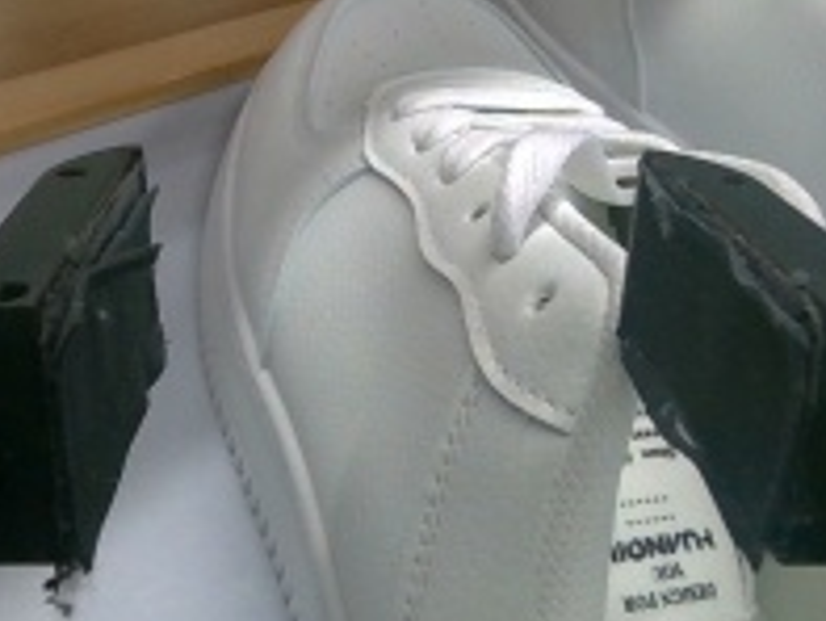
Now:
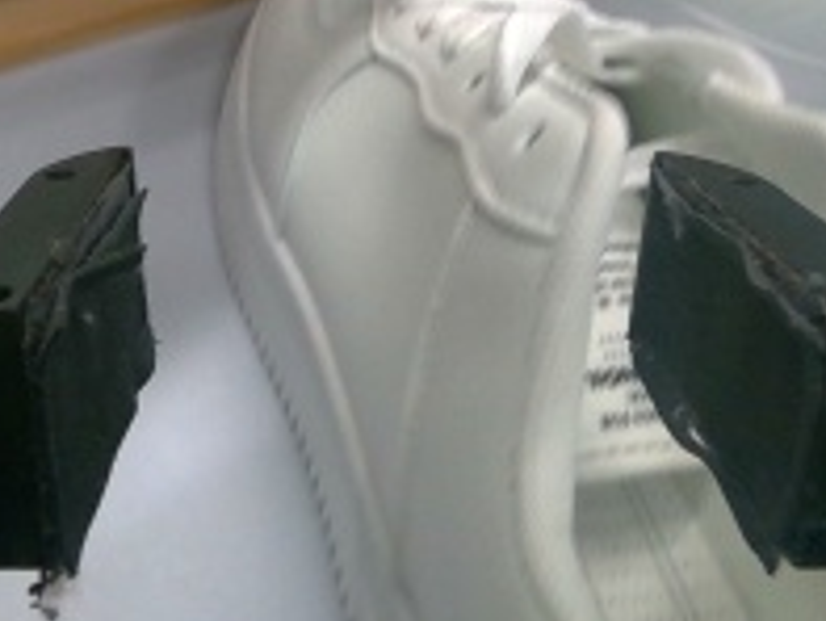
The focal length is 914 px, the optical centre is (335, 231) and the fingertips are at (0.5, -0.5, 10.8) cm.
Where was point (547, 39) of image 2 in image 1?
[561, 169]
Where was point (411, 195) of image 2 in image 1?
[406, 338]
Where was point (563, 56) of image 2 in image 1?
[577, 183]
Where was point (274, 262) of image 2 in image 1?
[258, 393]
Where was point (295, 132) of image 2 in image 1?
[282, 247]
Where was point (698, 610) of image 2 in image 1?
out of view
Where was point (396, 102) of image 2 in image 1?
[389, 222]
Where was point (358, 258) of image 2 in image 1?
[347, 402]
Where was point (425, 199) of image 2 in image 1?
[420, 344]
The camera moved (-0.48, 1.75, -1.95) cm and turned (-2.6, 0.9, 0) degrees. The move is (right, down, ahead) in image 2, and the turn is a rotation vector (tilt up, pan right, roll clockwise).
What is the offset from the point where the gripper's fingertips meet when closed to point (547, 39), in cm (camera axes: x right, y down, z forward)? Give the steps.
Match in image 1: (561, 169)
Lens distortion: small
Corrected for the turn = (561, 169) rotated by (2.6, -0.9, 0) degrees = (547, 127)
Disparity in y = 127 − 39 = 88 px
Pixels from centre = 127 − 231 = -104 px
Depth = (focal length × move down − pixels from centre × move ahead) ÷ disparity = (914 × 1.75 − (-104) × (-1.95)) ÷ 88 = (1599.5 − 202.8) ÷ 88 = 1396.7 ÷ 88 = 15.9 cm
Right of the camera = (x − centre x) × depth ÷ focal length = (547 − 335) × 15.9 ÷ 914 = 3.7 cm
Down from the camera = (y − centre y) × depth ÷ focal length = (39 − 231) × 15.9 ÷ 914 = -3.3 cm
From the fingertips = (right, down, depth) − fingertips = (3.7, -3.3, 15.9) − (0.5, -0.5, 10.8) = (3.2, -2.8, 5.1) cm
Between the fingers? no
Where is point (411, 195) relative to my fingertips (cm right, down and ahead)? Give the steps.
Match in image 1: (406, 338)
Lens distortion: small
Corrected for the turn = (406, 338) rotated by (2.6, -0.9, 0) degrees = (391, 296)
Disparity in y = 296 − 195 = 101 px
Pixels from centre = 296 − 231 = 65 px
Depth = (focal length × move down − pixels from centre × move ahead) ÷ disparity = (914 × 1.75 − 65 × (-1.95)) ÷ 101 = (1599.5 − (-126.75)) ÷ 101 = 1726.25 ÷ 101 = 17.1 cm
Right of the camera = (x − centre x) × depth ÷ focal length = (411 − 335) × 17.1 ÷ 914 = 1.4 cm
Down from the camera = (y − centre y) × depth ÷ focal length = (195 − 231) × 17.1 ÷ 914 = -0.7 cm
From the fingertips = (right, down, depth) − fingertips = (1.4, -0.7, 17.1) − (0.5, -0.5, 10.8) = (0.9, -0.2, 6.3) cm
Between the fingers? no
